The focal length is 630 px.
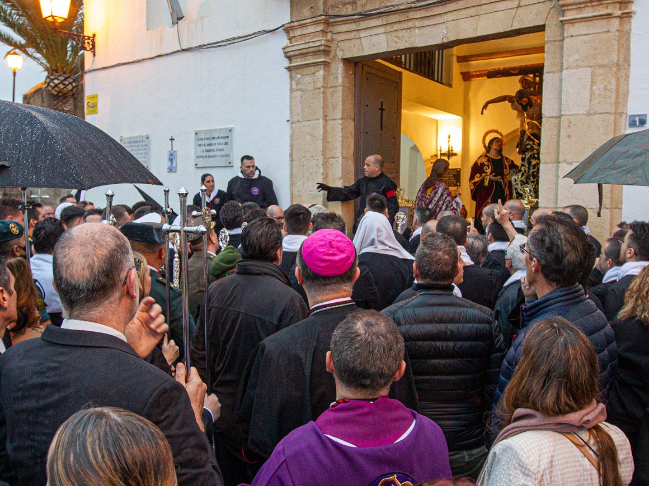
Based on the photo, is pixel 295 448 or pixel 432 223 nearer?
pixel 295 448

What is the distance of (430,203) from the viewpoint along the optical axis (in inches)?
341

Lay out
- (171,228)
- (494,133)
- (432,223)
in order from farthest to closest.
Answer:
(494,133)
(432,223)
(171,228)

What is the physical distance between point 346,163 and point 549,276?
6.52m

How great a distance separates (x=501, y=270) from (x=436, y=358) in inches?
94.5

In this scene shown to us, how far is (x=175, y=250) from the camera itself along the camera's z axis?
2580mm

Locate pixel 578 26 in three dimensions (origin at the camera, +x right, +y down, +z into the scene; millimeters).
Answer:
(2691, -2295, 6645)

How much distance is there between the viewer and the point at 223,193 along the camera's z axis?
9.80 metres

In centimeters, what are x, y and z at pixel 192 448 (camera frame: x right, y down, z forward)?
(-36, 57, 173)

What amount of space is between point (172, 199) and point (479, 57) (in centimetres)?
749

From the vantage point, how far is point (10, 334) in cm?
278

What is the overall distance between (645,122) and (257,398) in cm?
548

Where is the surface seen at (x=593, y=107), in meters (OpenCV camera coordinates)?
(2.84, -1.43, 6.62)

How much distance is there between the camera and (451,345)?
277 centimetres

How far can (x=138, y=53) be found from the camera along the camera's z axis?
11.5m

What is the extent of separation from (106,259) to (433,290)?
1.58m

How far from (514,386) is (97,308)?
130cm

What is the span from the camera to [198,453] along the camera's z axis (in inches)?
68.7

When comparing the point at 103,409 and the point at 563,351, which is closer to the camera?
the point at 103,409

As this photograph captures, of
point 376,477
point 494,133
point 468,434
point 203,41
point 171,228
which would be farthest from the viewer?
point 494,133

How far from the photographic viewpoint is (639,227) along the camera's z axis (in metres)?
4.02

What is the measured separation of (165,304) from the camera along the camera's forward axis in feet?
11.4

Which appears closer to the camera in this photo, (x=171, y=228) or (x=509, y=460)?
(x=509, y=460)
